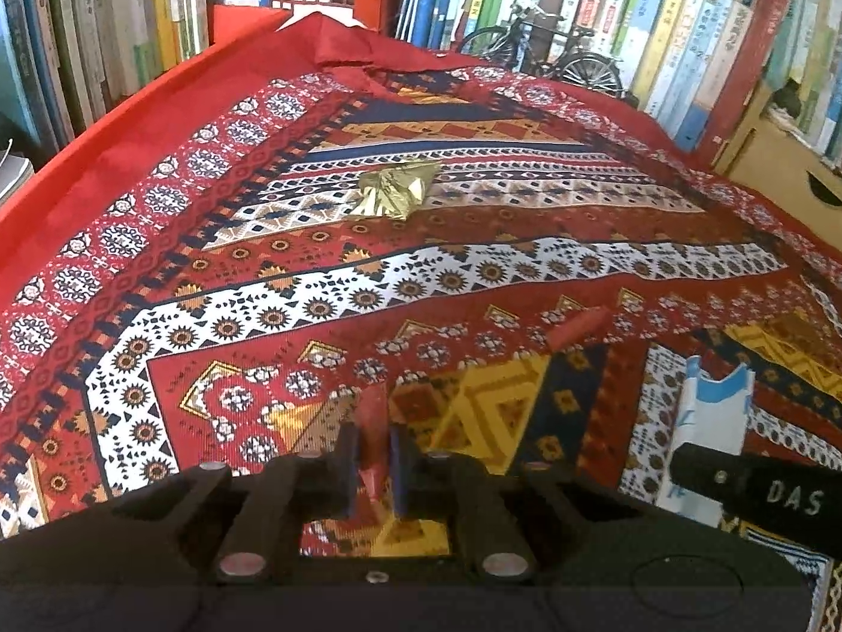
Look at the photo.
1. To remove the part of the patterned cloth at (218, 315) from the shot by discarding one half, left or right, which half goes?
Left
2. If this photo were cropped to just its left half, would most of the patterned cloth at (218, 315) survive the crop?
Yes
